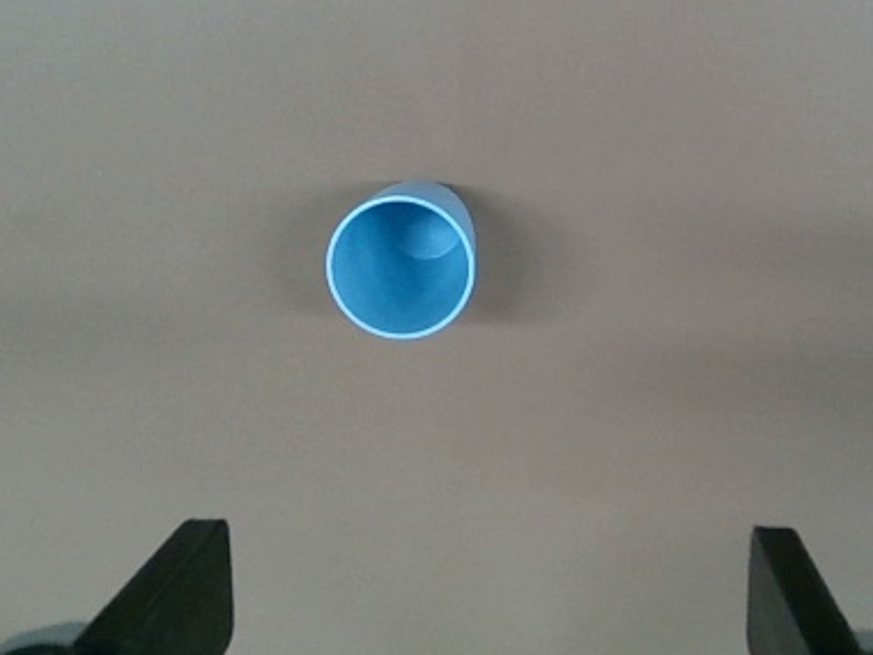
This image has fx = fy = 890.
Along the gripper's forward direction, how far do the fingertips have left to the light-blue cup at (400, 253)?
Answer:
About 0.404 metres
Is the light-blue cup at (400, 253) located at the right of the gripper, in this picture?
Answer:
No
